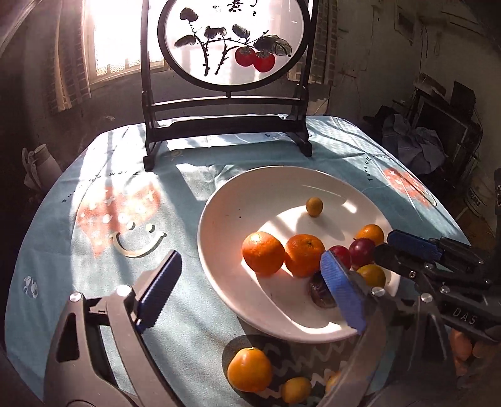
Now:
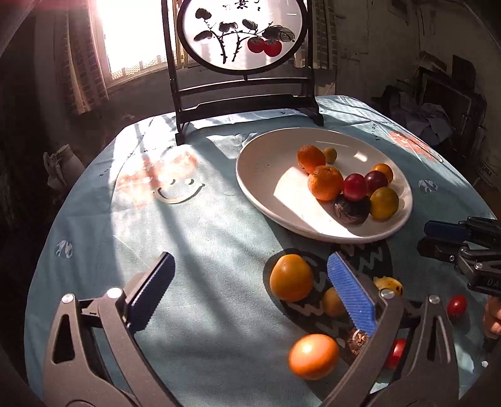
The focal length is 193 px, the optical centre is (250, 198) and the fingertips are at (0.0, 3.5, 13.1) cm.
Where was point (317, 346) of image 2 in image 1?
out of view
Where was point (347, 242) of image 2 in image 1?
[314, 342]
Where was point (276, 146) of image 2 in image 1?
[252, 191]
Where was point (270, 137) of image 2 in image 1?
[247, 179]
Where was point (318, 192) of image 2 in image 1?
[293, 268]
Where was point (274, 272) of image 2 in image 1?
[233, 365]
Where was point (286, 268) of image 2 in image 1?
[246, 363]
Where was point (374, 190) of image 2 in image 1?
[360, 266]
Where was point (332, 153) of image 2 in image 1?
[317, 205]
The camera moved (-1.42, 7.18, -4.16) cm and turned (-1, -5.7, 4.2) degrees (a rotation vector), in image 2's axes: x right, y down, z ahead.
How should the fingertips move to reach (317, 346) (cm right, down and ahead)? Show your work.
Match in image 1: out of view, so can't triangulate
Depth: about 9.6 cm
Right of the camera: about 4.6 cm
Down from the camera: about 10.0 cm
From the fingertips = (right, down, depth) - fingertips = (4.6, 10.0, 9.6) - (0.0, 3.5, 13.1) = (4.6, 6.5, -3.5) cm
Between the fingers? no
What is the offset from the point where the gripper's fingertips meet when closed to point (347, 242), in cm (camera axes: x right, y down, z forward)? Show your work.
Match in image 1: (314, 342)
Lens distortion: too large to triangulate
Depth: about 15.6 cm
Right of the camera: about 8.8 cm
Down from the camera: about 4.0 cm
From the fingertips = (right, down, depth) - fingertips = (8.8, 4.0, 15.6) - (0.0, 3.5, 13.1) = (8.8, 0.5, 2.5) cm
Between the fingers? no
